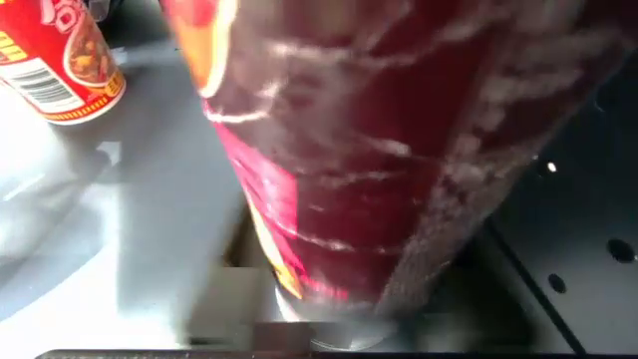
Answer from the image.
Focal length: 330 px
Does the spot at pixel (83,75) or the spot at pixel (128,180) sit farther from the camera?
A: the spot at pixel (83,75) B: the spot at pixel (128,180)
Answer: A
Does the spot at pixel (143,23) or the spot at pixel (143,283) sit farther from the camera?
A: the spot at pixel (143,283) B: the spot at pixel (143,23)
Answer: B
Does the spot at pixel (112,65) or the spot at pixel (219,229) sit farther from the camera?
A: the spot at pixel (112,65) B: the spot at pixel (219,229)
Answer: A
